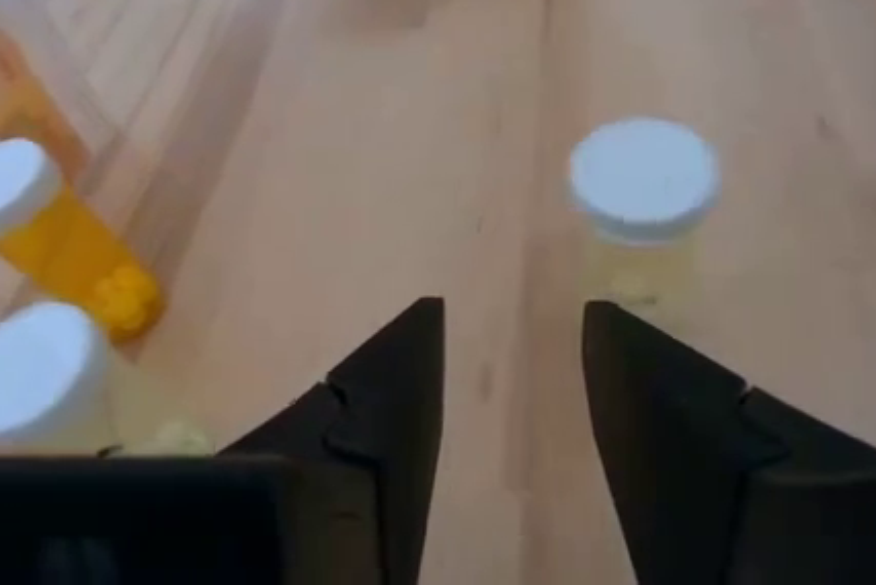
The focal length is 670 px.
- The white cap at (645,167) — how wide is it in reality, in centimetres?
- roughly 2.6 centimetres
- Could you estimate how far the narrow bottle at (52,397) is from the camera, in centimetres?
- roughly 11.5 centimetres
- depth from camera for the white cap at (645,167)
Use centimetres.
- roughly 12.2 centimetres
